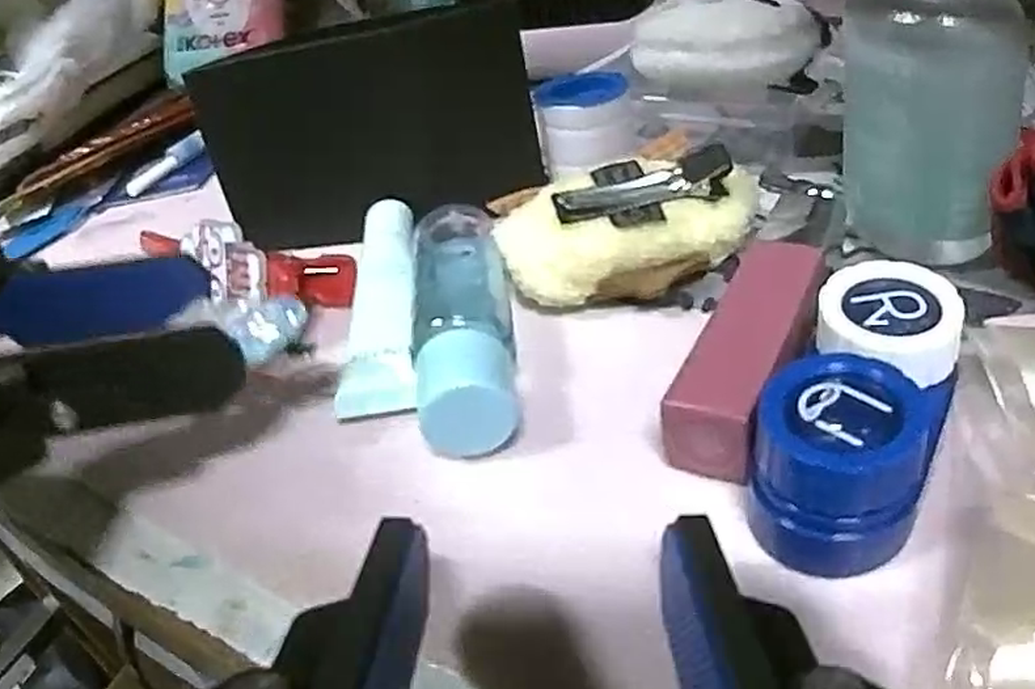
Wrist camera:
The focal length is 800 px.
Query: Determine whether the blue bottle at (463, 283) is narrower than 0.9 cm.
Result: No.
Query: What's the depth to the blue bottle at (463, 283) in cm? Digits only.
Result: 18.4
